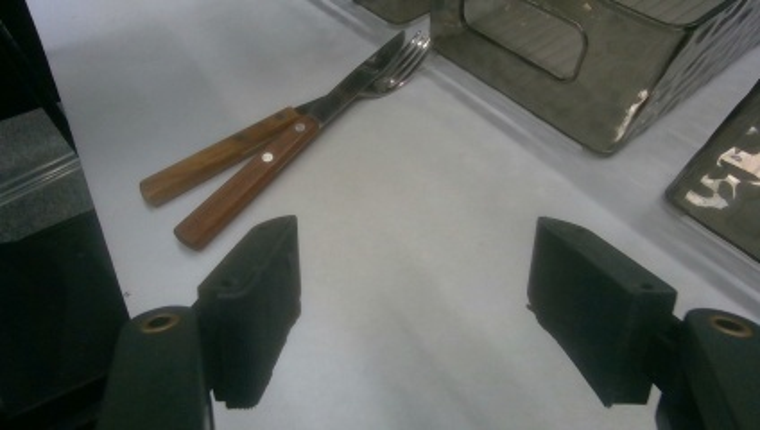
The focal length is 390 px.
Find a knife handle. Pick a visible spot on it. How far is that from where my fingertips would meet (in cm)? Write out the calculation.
Where the fingertips would meet: at (410, 237), depth ~ 11.2 cm
Knife handle: at (217, 210), depth ~ 19.8 cm
Forward = object depth - fingertip depth = 19.8 - 11.2 = 8.6 cm
Right of the fingertips ~ -9.1 cm
Down from the fingertips ~ -0.9 cm
Total distance = sqrt(forward**2 + right**2 + down**2) = sqrt(8.6**2 + (-9.1)**2 + (-0.9)**2) = 12.6 cm
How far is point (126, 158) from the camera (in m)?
0.239
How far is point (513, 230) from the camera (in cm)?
19.3
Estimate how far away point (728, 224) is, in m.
0.173
